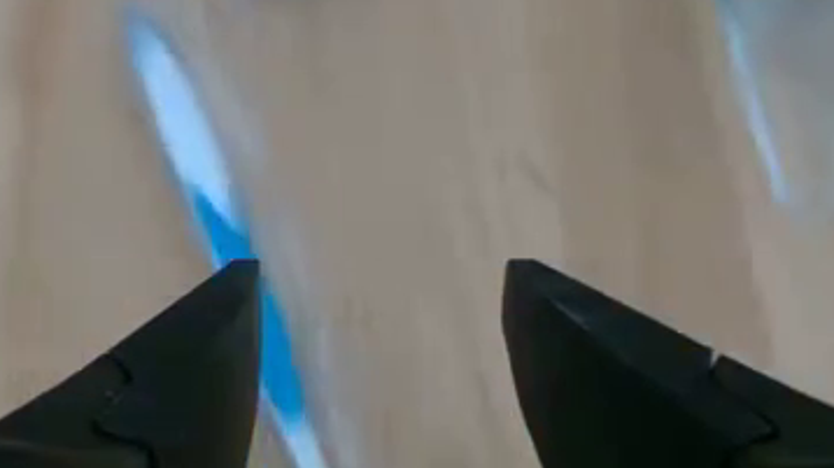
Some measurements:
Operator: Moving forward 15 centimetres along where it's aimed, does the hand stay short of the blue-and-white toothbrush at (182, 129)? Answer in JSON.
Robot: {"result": false}
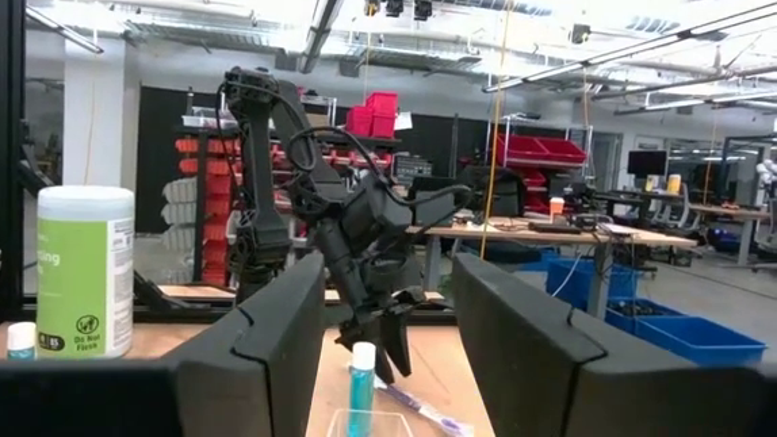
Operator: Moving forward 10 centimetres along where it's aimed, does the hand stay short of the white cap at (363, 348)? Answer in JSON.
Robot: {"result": true}
